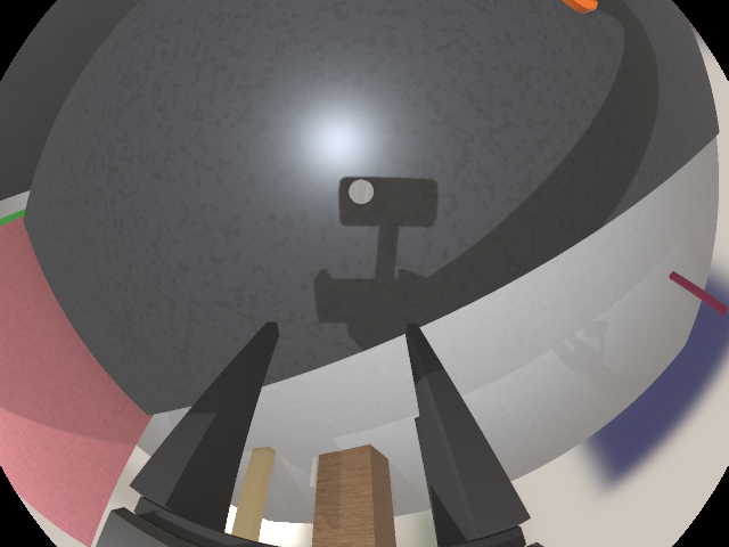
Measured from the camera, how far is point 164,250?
241mm

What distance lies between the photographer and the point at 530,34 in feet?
0.49

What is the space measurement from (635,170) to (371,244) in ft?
1.37

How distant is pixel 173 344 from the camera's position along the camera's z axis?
29.8 cm

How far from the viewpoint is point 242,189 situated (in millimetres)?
220

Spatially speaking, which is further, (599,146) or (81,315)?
(81,315)

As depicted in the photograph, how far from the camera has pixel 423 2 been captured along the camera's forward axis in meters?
0.14

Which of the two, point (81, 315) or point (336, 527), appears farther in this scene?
point (336, 527)

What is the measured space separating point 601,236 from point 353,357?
62.30 inches

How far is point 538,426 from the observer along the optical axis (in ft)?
5.83

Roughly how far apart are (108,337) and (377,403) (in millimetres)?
1429

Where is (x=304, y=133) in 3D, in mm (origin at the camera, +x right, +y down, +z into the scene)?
(-54, -125, 203)

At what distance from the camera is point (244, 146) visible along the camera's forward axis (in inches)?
8.01

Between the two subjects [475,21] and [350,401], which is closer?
[475,21]

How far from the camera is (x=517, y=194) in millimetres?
227

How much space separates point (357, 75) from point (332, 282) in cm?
20.4

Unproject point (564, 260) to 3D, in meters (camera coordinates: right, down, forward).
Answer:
(1.063, -0.070, 1.073)
